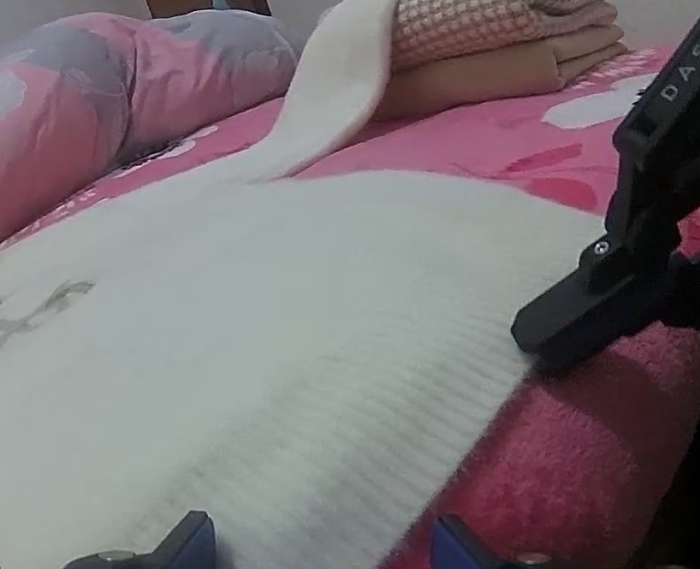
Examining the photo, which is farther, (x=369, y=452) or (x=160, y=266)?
(x=160, y=266)

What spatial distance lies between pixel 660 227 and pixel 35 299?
1.378 feet

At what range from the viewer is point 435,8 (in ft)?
1.815

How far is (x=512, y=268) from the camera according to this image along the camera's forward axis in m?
0.249

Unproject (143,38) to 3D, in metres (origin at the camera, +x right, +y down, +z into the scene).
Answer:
(-0.336, -0.423, 0.982)

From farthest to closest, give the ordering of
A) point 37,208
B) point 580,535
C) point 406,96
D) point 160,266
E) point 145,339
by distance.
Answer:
1. point 37,208
2. point 406,96
3. point 160,266
4. point 145,339
5. point 580,535

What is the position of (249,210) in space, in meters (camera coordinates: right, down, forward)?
(-0.065, -0.050, 0.416)

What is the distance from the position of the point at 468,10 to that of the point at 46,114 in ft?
1.855

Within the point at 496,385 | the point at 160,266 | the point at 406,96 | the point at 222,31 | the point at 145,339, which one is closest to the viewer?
the point at 496,385

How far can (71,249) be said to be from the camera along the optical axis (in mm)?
528

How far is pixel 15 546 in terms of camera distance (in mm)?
171

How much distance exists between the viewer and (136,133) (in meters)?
0.953

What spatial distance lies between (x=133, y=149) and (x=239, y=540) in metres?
0.910

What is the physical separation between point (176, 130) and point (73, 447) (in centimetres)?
86.8

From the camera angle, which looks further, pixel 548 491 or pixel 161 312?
pixel 161 312

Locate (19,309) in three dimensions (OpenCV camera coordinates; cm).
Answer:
(-24.5, 1.2, 43.3)

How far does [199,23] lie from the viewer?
3.547ft

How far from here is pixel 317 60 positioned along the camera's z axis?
63.9 cm

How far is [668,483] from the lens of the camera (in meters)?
0.212

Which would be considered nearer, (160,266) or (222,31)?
(160,266)

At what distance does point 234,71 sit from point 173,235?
2.345ft

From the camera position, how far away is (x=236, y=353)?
242 millimetres

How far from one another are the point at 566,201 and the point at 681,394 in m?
0.117
